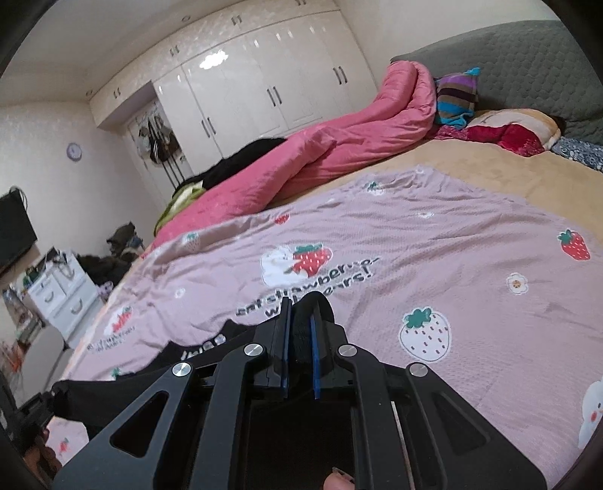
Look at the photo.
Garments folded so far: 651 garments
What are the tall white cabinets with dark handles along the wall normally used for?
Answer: storing clothes and belongings
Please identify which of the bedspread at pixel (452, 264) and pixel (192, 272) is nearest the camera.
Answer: the bedspread at pixel (452, 264)
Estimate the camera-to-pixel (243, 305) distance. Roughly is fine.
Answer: about 0.40 m
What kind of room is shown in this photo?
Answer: a bedroom
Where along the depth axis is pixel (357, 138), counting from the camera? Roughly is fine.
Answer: about 0.89 m
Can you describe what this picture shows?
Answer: A black gripper holds dark fabric in front of a bed with a strawberry-patterned cover and a rolled-back pink quilt, with white wardrobes behind.
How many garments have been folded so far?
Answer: 651 garments
